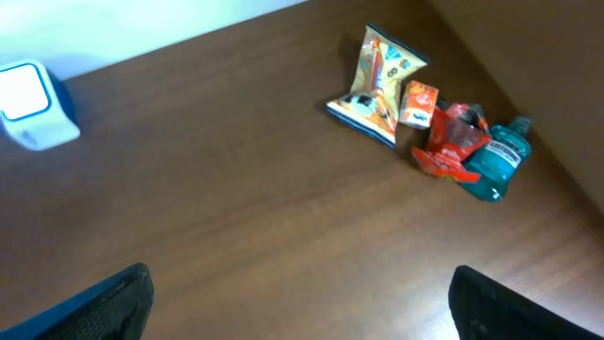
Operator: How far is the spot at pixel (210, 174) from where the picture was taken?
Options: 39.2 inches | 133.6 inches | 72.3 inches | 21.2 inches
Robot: 21.2 inches
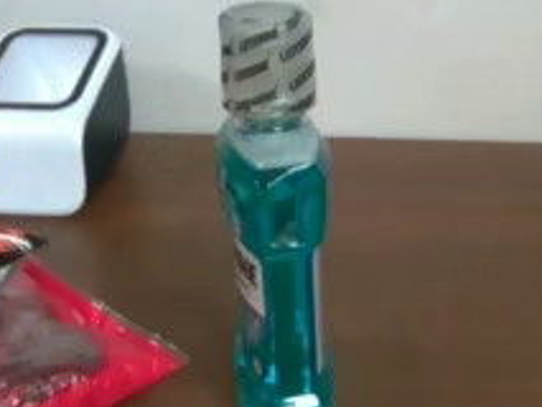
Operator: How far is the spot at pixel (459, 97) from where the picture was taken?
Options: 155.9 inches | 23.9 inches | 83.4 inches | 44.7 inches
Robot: 23.9 inches
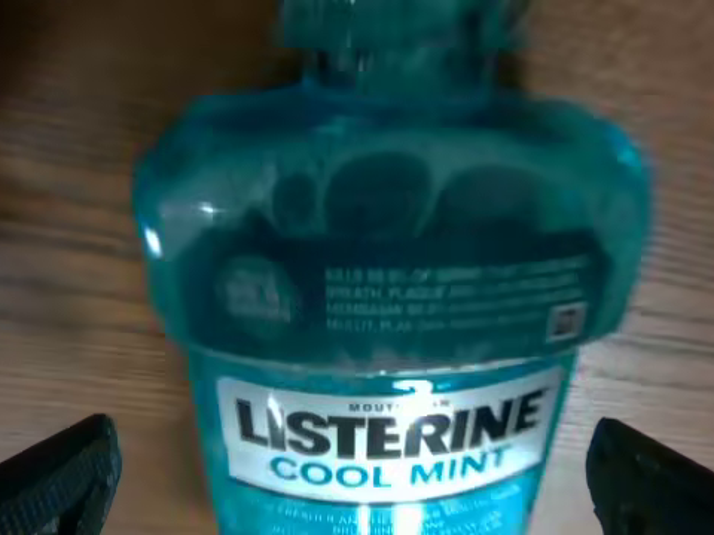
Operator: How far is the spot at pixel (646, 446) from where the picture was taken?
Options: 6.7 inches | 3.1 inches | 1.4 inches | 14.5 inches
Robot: 3.1 inches
